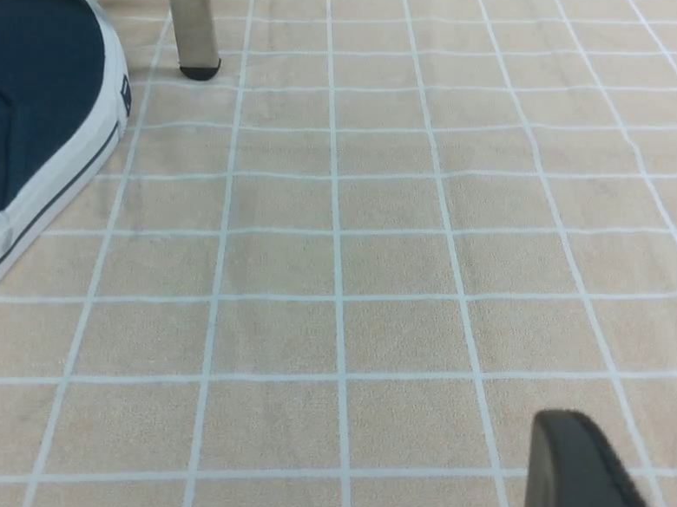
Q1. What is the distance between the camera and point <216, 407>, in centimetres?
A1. 31.1 cm

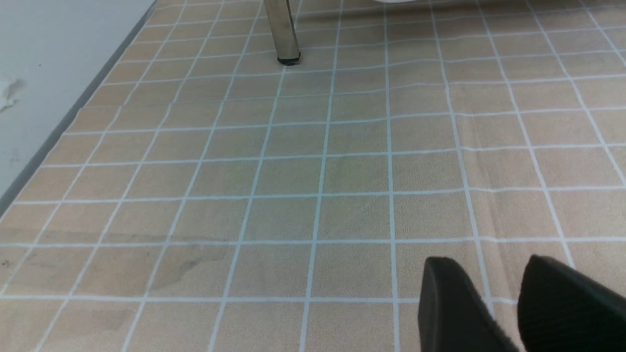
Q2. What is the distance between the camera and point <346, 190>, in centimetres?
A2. 31.3 cm

